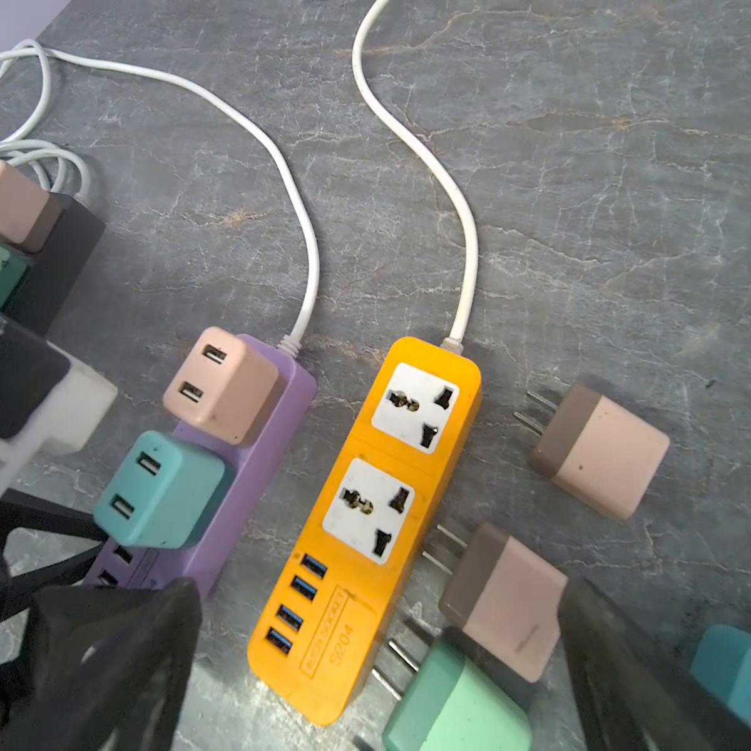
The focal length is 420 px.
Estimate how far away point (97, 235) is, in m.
0.346
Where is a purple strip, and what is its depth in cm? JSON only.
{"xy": [152, 569], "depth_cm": 20.6}
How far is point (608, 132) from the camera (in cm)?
27.2
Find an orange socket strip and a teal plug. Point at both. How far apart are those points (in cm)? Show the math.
Orange socket strip: pixel (323, 624), depth ≈ 18.0 cm
Teal plug: pixel (164, 494), depth ≈ 17.2 cm
Gap in the image plane ≈ 8.4 cm
Depth gap = 18.0 − 17.2 = 0.8 cm
Straight-line distance = √(gap in the image plane² + depth gap²) = √(8.4² + 0.8²) = 8.4 cm
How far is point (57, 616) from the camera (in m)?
0.147
